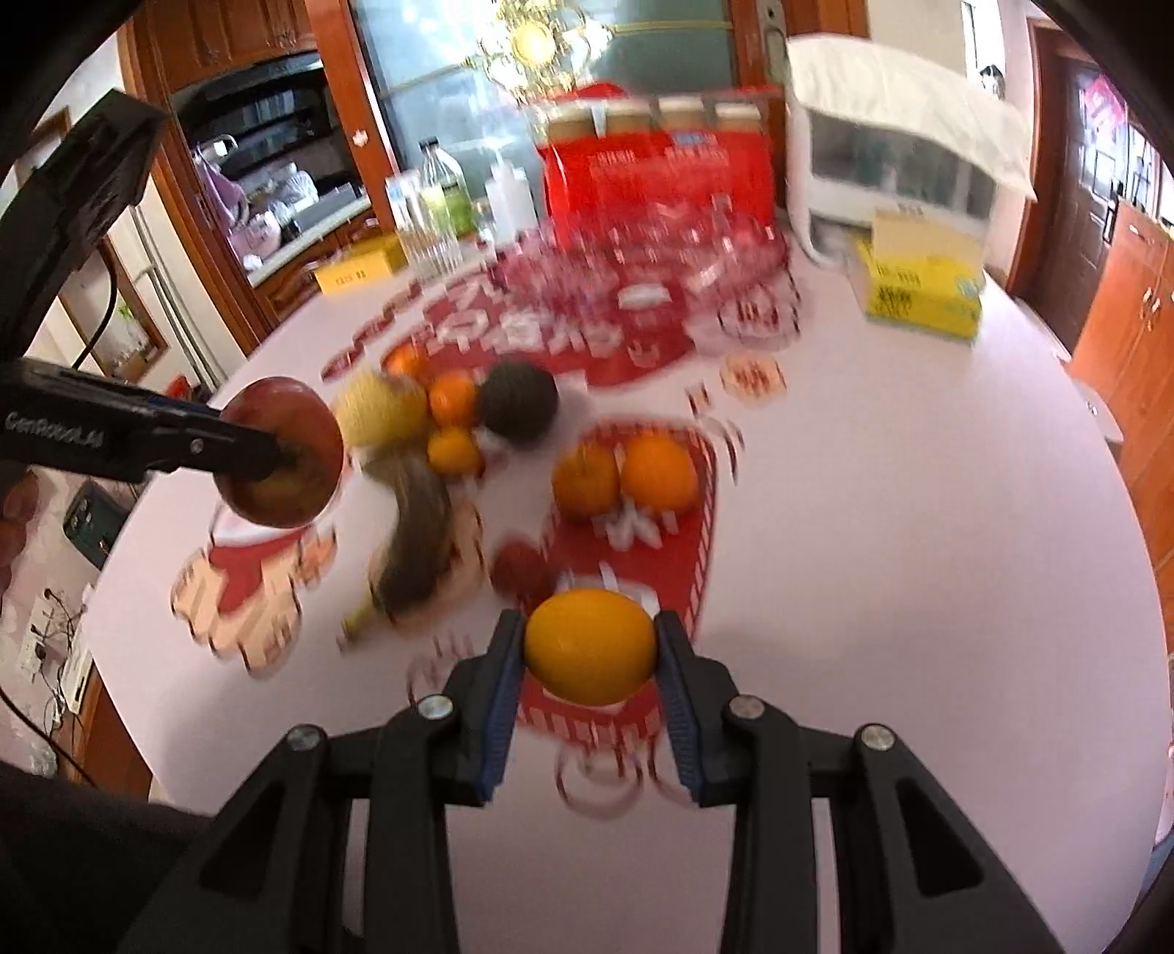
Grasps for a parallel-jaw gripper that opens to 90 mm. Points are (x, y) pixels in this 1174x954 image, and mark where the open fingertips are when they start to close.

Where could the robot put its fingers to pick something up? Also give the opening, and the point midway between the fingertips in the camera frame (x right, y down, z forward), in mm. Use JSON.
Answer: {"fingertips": [[549, 494], [704, 498]], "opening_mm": 90, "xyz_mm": [20, -5, 256]}

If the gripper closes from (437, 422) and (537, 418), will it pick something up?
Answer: No

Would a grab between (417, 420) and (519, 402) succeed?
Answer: No

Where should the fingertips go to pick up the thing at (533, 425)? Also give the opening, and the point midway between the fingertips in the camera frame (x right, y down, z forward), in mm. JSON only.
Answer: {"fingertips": [[469, 434], [575, 396]], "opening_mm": 77, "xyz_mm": [-46, -61, 297]}

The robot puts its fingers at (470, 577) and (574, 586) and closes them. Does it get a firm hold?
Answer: Yes

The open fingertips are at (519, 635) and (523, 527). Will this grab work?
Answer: Yes

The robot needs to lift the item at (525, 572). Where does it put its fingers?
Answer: [[480, 602], [562, 553]]

